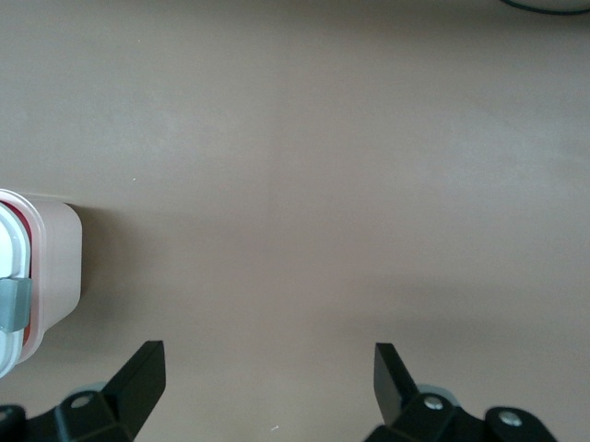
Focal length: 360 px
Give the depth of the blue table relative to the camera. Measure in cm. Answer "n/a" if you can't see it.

n/a

